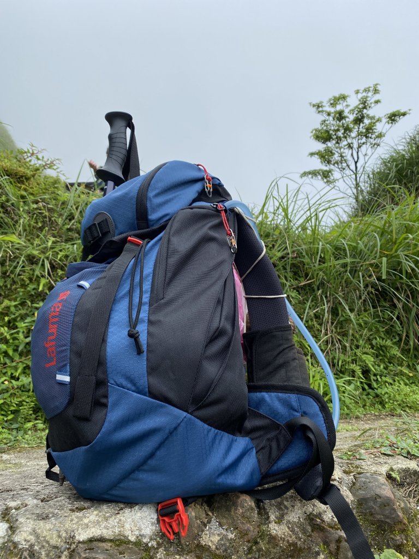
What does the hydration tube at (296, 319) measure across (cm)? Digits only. 0.8
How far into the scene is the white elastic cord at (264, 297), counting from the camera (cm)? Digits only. 84.2
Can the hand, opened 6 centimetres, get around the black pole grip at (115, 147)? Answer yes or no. Yes.
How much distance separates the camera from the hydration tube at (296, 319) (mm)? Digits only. 859
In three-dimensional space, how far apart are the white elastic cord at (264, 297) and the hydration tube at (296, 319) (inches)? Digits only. 2.7
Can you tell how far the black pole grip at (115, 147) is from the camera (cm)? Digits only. 89.4
